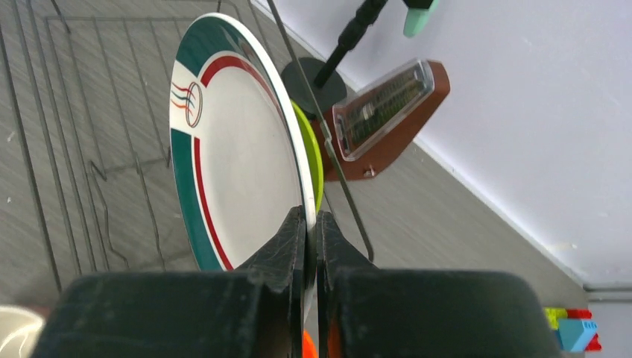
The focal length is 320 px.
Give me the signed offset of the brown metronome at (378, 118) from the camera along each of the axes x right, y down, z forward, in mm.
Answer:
(69, -70, 371)
